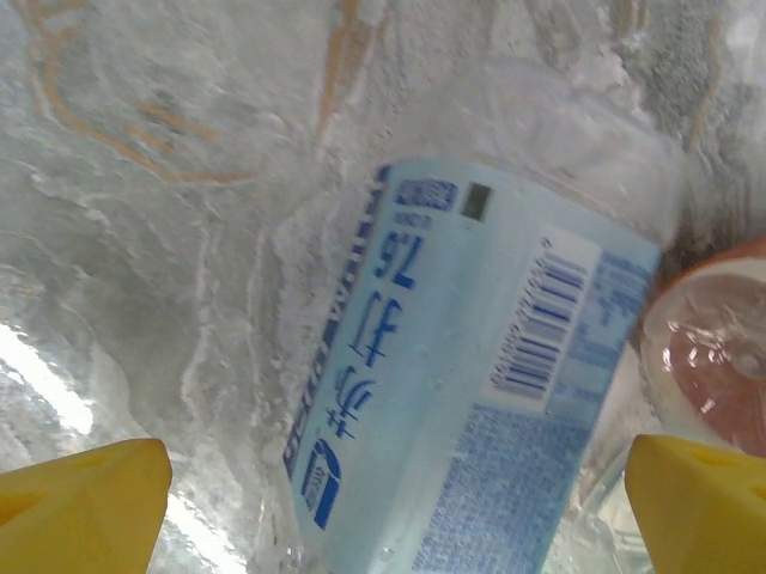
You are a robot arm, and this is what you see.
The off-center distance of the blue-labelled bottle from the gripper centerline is 0.7 in right.
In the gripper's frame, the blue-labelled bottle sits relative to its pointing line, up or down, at 1.7 in up.
